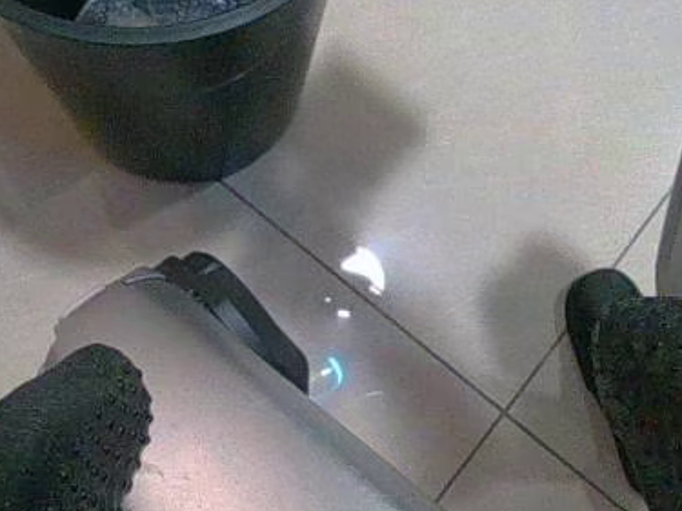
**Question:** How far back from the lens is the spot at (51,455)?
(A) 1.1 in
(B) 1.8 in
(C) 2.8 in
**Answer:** (C) 2.8 in

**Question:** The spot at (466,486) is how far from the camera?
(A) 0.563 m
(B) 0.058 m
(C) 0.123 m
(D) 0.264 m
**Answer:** (A) 0.563 m

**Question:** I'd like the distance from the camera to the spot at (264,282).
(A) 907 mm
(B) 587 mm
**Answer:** (B) 587 mm

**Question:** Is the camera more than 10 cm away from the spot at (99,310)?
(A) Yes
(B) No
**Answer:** (A) Yes

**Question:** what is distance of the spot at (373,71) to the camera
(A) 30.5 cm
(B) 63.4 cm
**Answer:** (B) 63.4 cm

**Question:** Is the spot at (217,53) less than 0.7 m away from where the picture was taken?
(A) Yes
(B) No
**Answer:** (A) Yes

